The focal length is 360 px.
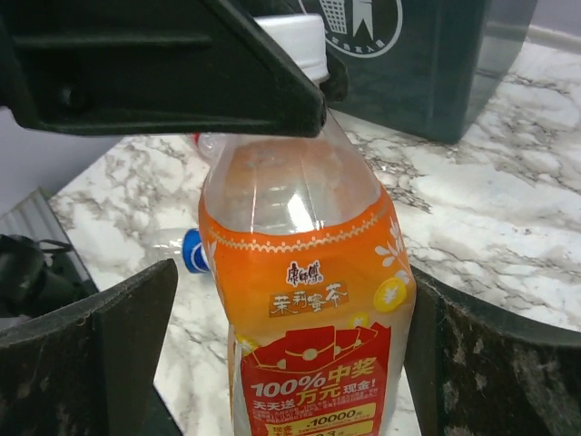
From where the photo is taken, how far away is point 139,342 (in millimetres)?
114

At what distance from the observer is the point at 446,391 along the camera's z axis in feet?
0.30

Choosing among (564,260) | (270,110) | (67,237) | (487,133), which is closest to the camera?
(270,110)

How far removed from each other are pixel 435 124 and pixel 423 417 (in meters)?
0.41

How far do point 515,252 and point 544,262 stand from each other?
28 mm

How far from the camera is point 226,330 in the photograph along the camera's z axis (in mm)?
428

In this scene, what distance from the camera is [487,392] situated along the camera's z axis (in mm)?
71

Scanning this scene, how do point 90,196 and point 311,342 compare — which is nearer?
point 311,342

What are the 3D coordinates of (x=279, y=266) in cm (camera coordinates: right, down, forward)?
(-0.4, 1.2, 9.4)

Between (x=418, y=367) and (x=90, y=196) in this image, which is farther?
(x=90, y=196)

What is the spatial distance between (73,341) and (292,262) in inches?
2.16

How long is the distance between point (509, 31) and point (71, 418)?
20.05 inches

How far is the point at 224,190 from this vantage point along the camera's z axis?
0.11 meters

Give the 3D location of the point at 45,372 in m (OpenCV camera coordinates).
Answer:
(-0.051, 0.031, 0.072)

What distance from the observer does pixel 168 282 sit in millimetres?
141

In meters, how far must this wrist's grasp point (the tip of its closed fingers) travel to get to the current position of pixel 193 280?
0.36

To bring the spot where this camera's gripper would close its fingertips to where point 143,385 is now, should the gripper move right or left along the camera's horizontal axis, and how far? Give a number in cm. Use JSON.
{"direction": "left", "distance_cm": 4.4}

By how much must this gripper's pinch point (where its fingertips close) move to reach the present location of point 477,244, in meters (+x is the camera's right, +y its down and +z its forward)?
(0.212, 0.008, 0.247)

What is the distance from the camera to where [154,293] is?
0.13 m

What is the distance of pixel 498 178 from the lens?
16.90 inches

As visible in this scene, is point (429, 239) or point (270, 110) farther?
point (429, 239)

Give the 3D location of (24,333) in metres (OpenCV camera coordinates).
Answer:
(-0.059, 0.025, 0.077)

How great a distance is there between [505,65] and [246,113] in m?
0.51

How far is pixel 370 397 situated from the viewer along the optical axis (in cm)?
11.4

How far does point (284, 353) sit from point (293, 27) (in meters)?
0.09

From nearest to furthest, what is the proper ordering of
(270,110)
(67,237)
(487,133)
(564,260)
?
(270,110) → (564,260) → (487,133) → (67,237)

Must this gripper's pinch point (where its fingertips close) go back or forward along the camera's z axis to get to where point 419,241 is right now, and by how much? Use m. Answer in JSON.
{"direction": "forward", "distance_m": 0.268}
